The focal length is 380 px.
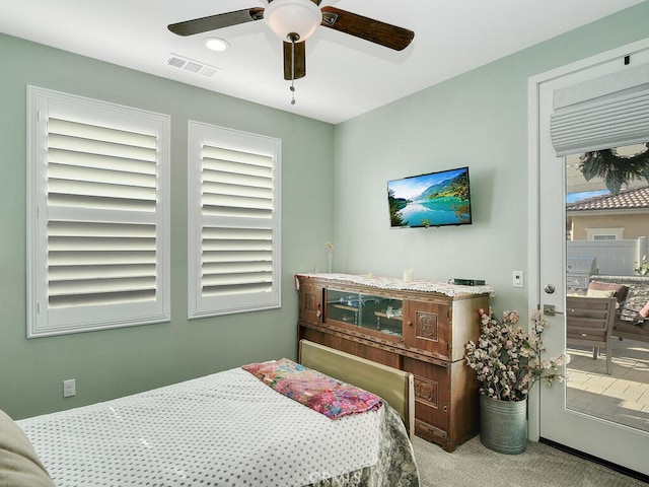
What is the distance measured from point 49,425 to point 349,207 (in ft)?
10.5

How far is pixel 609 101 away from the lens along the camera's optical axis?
2.33 meters

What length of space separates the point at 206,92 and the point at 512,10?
254cm

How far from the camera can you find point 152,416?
1797mm

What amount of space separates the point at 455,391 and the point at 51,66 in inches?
147

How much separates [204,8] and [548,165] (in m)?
2.50

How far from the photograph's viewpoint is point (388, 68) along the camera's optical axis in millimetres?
3051

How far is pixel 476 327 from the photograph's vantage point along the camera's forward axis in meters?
2.76

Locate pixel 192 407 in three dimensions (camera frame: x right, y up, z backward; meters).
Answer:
(-0.67, -0.82, -1.90)

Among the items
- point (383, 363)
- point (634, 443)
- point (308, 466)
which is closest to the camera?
point (308, 466)

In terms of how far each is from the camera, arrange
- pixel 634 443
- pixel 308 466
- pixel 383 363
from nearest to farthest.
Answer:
pixel 308 466 < pixel 634 443 < pixel 383 363

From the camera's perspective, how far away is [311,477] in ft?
5.19

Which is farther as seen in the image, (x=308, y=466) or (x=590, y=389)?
(x=590, y=389)

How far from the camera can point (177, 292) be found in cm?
330

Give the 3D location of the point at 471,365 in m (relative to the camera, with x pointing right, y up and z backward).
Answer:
(1.02, -0.85, -2.63)

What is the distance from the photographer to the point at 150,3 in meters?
2.27

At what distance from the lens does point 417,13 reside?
2.34m

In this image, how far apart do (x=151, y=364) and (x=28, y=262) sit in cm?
120

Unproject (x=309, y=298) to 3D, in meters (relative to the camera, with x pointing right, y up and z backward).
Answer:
(-0.15, -0.57, -3.89)

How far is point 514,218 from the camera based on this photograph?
111 inches

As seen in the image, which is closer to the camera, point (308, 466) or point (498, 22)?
point (308, 466)

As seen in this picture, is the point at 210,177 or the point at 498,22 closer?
the point at 498,22

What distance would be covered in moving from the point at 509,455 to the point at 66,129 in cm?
392
